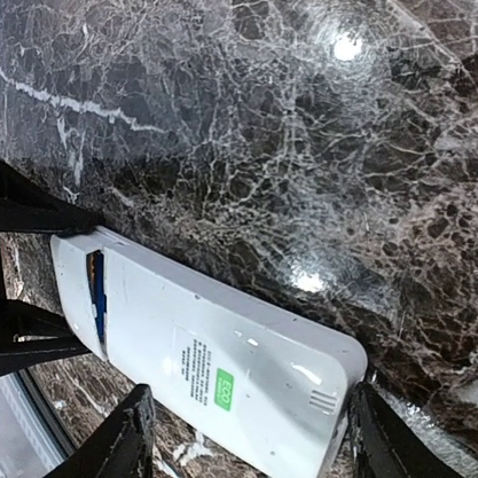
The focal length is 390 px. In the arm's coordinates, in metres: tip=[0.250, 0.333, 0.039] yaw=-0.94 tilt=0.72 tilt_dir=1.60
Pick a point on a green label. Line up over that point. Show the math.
Green label: at (226, 381)
Where the gripper would land: (271, 388)
Gap right in the picture ≈ -0.017 m
Gap up in the picture ≈ -0.003 m
Picture right, in the arm's axes = (cos(yaw), sin(yaw)) = (cos(-0.94), sin(-0.94)) = (0.590, -0.808)
Picture up, in the arm's axes = (-sin(yaw), cos(yaw)) = (0.808, 0.590)
Move = gap right × picture right + gap up × picture up = -0.017 × (0.590, -0.808) + (-0.003) × (0.808, 0.590) = (-0.012, 0.012) m
Target = tip + move = (0.250, 0.333) + (-0.012, 0.012) = (0.238, 0.345) m
Length of the move = √((-0.012)² + 0.012²) = 0.017 m
Lined up to begin with (within 0.02 m)? 0.017 < 0.02, so yes
